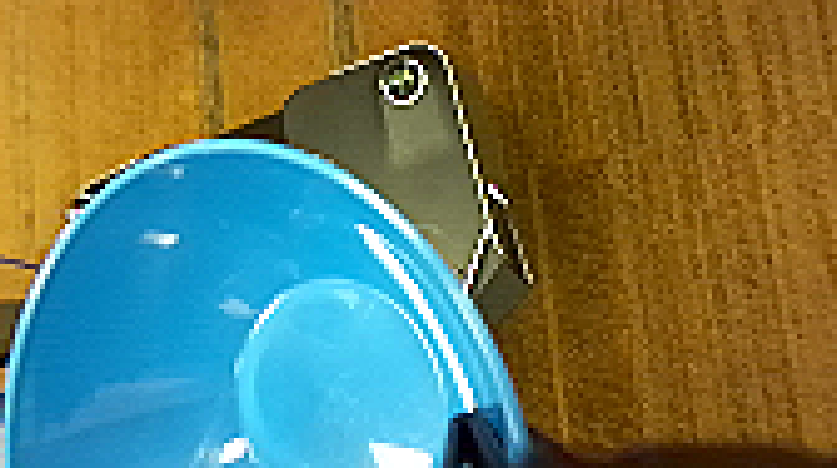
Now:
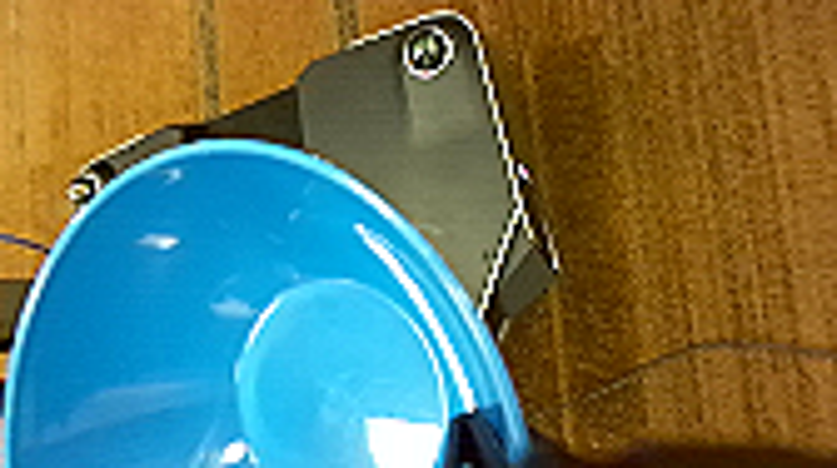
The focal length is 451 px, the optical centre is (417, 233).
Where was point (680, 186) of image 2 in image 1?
[685, 312]
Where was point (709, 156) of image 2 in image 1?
[714, 284]
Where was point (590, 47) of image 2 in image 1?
[595, 169]
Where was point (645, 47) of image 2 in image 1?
[648, 173]
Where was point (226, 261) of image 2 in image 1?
moved
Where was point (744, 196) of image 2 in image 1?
[750, 326]
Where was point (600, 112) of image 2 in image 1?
[605, 234]
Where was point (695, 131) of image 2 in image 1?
[699, 259]
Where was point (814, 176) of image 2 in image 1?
[818, 310]
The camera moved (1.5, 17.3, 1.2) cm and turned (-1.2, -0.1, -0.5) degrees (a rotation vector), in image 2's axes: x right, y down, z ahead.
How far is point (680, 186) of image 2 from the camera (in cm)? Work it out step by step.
Same point in image 1: (685, 312)
Lens distortion: small
Without the rotation = (685, 312) rotated by (1.2, 0.1, 0.5) degrees = (684, 305)
Shift in y = 305 - 186 = 119 px
Pixels from centre = 305 - 233 = 72 px
Depth = (focal length * move down - pixels from centre * move ahead) / shift = (451 * 17.3 - 72 * 1.2) / 119 = (7802.3 - 86.4) / 119 = 7715.9 / 119 = 64.8 cm
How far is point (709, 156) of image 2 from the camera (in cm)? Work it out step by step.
Same point in image 1: (714, 284)
Lens distortion: small
Without the rotation = (714, 284) rotated by (1.2, 0.1, 0.5) degrees = (714, 277)
Shift in y = 277 - 156 = 121 px
Pixels from centre = 277 - 233 = 44 px
Depth = (focal length * move down - pixels from centre * move ahead) / shift = (451 * 17.3 - 44 * 1.2) / 121 = (7802.3 - 52.8) / 121 = 7749.5 / 121 = 64.0 cm
